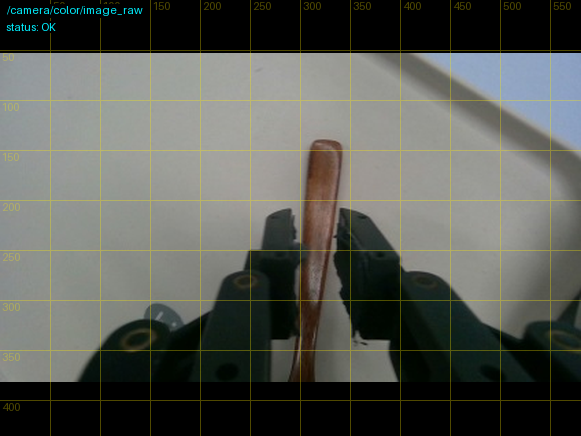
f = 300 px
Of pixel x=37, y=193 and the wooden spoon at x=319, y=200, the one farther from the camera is pixel x=37, y=193.
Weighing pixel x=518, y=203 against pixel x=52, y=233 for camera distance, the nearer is pixel x=518, y=203.
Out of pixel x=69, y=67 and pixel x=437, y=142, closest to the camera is pixel x=437, y=142.
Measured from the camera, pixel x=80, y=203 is 17 cm away.
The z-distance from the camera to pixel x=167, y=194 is 16 cm.
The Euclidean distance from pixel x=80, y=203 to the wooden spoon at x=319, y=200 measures 13 cm.
